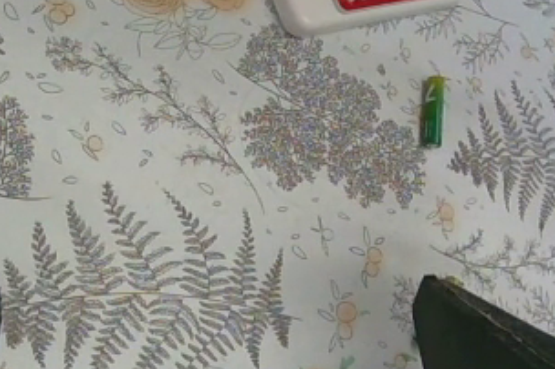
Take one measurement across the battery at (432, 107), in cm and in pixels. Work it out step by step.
Real size ≈ 4.3 cm
Edges: (429, 147), (435, 76)
Size in the image = sqrt((435 - 429)^2 + (147 - 76)^2) = 71 px
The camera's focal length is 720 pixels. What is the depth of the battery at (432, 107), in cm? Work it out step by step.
Depth = focal length * real size / size in the image = 720 * 4.3 / 71 = 43.6 cm
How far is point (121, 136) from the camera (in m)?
0.34
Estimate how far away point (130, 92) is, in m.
0.34
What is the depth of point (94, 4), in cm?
34.2
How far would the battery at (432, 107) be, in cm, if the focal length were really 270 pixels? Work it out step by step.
Depth = focal length * real size / size in the image = 270 * 4.3 / 71 = 16.4 cm
